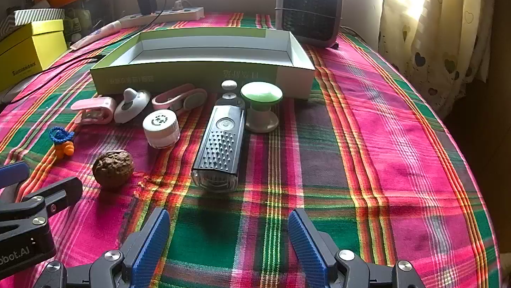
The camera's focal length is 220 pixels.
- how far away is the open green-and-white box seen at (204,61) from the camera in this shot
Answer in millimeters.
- It's roughly 187 millimeters from the lens.
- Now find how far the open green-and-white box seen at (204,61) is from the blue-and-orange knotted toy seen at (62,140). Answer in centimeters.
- It comes to 15 centimeters.
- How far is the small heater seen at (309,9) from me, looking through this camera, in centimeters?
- 29 centimeters.
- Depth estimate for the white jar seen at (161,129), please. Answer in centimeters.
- Maybe 15 centimeters.
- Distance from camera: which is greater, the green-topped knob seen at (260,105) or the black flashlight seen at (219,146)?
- The more distant is the green-topped knob.
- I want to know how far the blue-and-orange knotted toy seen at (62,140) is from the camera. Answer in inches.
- 6 inches or so.
